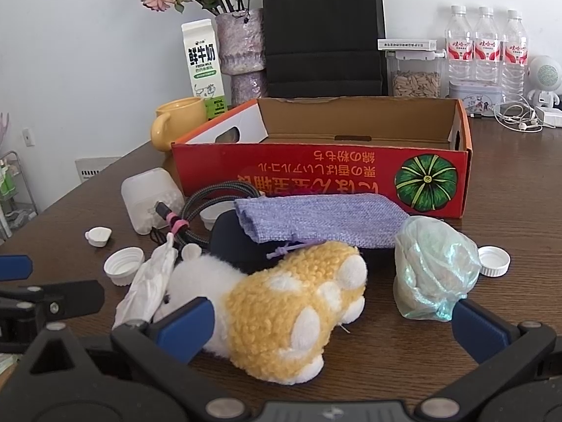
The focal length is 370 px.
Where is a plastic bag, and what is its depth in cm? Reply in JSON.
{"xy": [438, 266], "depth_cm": 21.1}
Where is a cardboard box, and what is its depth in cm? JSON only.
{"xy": [403, 149], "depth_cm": 31.9}
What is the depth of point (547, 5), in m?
0.617
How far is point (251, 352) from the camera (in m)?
0.172
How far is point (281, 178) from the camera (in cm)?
37.1
